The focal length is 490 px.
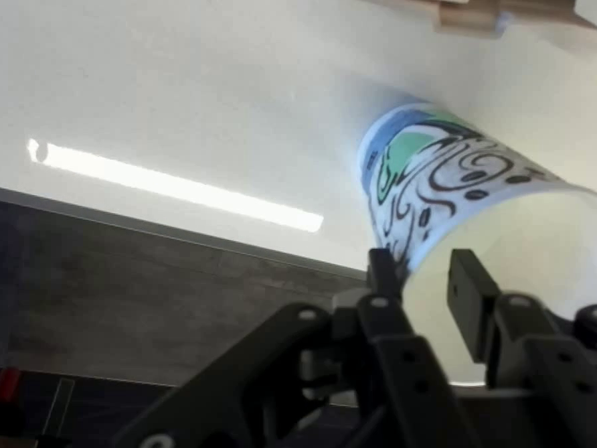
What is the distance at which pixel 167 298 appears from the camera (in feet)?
4.486

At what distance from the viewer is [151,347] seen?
1457 millimetres

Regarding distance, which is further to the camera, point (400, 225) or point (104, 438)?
point (104, 438)

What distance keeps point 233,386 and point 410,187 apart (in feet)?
0.356

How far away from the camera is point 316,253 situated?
281 millimetres

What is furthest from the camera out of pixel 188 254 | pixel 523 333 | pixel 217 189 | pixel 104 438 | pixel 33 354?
pixel 104 438

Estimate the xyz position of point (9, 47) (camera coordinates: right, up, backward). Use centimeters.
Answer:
(-11.4, 7.0, -20.4)

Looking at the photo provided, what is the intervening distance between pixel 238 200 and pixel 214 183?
0.016m

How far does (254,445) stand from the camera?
88 millimetres

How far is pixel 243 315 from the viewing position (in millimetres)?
1450

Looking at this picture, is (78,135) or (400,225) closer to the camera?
(400,225)

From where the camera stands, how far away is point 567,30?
22.6 cm

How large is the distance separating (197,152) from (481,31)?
138 millimetres

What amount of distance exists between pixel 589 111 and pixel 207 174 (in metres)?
0.203

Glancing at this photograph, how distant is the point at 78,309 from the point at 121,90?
1258 millimetres

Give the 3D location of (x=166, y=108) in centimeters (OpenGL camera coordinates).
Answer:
(-5.9, 5.1, -22.5)

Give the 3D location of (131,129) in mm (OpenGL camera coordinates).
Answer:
(-75, 43, -228)

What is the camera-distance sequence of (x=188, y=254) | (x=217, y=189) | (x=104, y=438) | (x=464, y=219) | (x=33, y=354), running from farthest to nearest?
(x=104, y=438) > (x=33, y=354) > (x=188, y=254) > (x=217, y=189) > (x=464, y=219)

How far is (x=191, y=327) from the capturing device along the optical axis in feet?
4.721

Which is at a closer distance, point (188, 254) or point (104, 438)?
point (188, 254)

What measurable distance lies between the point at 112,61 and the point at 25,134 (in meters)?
0.052

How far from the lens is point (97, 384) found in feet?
4.855

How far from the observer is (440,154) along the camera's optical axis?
7.14 inches
